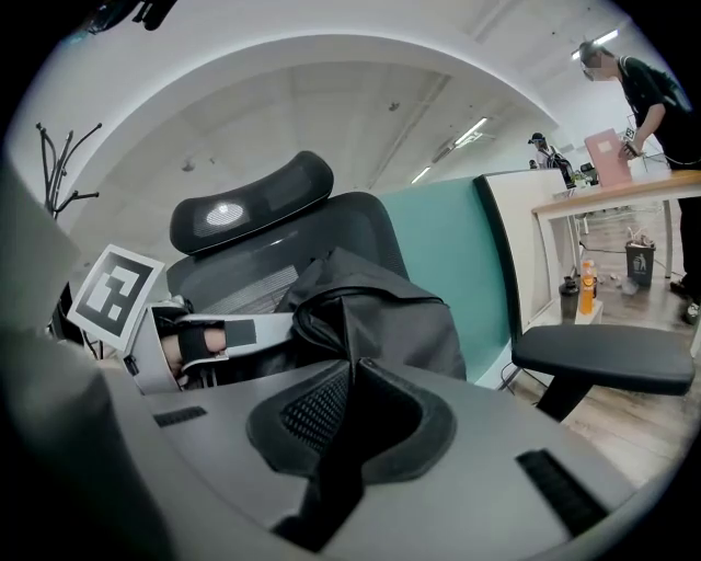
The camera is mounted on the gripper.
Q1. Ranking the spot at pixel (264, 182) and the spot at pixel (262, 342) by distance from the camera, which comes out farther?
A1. The spot at pixel (264, 182).

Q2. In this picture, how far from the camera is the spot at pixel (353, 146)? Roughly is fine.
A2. Roughly 3380 mm.

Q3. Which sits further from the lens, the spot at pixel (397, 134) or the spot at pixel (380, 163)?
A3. The spot at pixel (380, 163).

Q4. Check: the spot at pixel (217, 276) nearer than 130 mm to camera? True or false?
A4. False.

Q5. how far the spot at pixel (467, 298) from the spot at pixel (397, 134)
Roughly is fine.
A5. Roughly 4622 mm.

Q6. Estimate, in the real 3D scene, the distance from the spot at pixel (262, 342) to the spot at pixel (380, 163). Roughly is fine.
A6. Roughly 5607 mm.

